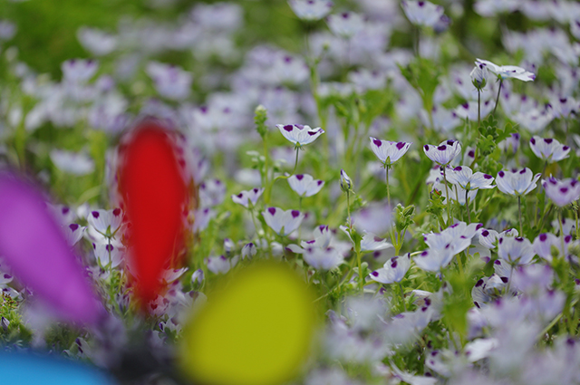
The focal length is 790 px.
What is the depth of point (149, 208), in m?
0.33
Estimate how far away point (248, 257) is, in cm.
41.6
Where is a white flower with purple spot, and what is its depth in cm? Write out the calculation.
Position in the image: (446, 245)
Endpoints: (419, 266), (478, 223)
Apparent size = sqrt((478 - 419)^2 + (266 - 223)^2) = 73 px
Physical size: about 3.3 cm
Depth = focal length * physical size / apparent size = 790 * 3.3 / 73 = 35.7 cm
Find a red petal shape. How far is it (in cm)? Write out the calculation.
Position in the image: (152, 204)
Endpoints: (150, 122), (152, 298)
Apparent size = sqrt((152 - 150)^2 + (298 - 122)^2) = 176 px
Physical size: about 7.5 cm
Depth = focal length * physical size / apparent size = 790 * 7.5 / 176 = 33.7 cm
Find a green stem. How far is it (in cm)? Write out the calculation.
Position in the image: (447, 197)
Endpoints: (444, 166), (449, 224)
Apparent size = sqrt((449 - 444)^2 + (224 - 166)^2) = 58 px
Physical size: about 2.9 cm
Depth = focal length * physical size / apparent size = 790 * 2.9 / 58 = 39.5 cm
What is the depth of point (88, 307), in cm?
34.0
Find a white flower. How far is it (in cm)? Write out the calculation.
Position in the image: (507, 71)
Endpoints: (476, 62), (535, 78)
Apparent size = sqrt((535 - 476)^2 + (78 - 62)^2) = 61 px
Physical size: about 3.1 cm
Depth = focal length * physical size / apparent size = 790 * 3.1 / 61 = 40.1 cm
